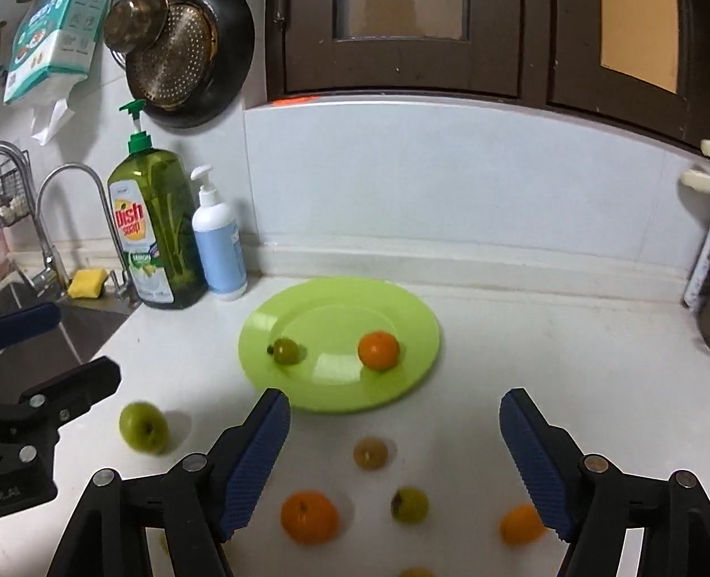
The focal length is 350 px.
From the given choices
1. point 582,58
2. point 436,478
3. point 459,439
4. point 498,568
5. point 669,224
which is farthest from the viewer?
point 669,224

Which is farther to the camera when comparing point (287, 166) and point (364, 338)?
point (287, 166)

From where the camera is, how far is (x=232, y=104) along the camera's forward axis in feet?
1.346

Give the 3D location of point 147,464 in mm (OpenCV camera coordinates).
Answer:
(-201, 160, 253)

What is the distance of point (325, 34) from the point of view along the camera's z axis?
0.399 m

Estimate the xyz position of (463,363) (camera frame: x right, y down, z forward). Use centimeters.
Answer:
(11.5, 8.0, 35.0)

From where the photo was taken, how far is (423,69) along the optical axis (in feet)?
1.325

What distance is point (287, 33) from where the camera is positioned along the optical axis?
40.2cm

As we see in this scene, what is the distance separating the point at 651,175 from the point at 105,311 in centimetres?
90.0

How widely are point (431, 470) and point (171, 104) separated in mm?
528

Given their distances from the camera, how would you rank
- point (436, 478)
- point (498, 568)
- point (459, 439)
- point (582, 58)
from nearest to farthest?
1. point (498, 568)
2. point (436, 478)
3. point (459, 439)
4. point (582, 58)

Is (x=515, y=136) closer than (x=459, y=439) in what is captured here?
No

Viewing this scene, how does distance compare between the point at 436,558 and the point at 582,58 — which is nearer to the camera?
the point at 436,558

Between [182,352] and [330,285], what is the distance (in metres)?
0.214

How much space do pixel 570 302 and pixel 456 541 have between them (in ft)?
1.234

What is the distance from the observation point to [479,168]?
400 millimetres

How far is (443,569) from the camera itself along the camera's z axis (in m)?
0.176

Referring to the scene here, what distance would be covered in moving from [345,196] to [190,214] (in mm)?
220

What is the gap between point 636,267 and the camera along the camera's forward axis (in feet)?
1.341

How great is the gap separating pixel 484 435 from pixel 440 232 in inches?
11.00

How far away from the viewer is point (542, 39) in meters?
0.335

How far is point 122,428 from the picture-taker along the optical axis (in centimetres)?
24.3

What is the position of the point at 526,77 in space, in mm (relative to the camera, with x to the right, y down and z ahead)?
(228, -297, 374)
